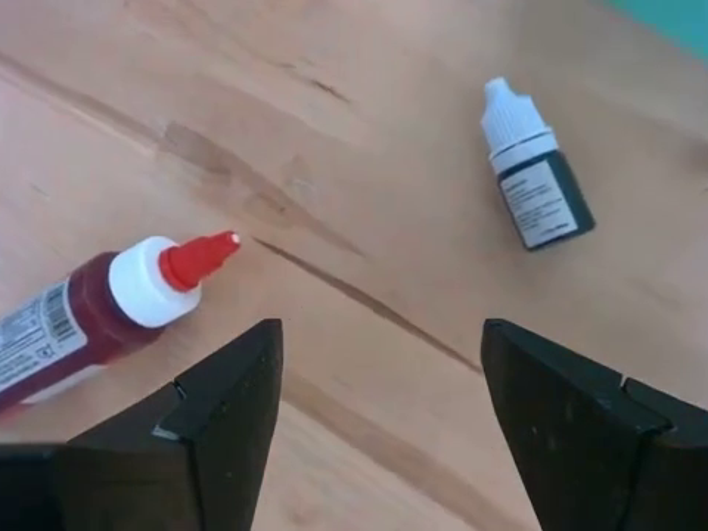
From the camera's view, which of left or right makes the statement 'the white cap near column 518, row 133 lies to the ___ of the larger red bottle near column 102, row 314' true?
right

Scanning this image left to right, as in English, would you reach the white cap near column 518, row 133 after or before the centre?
after

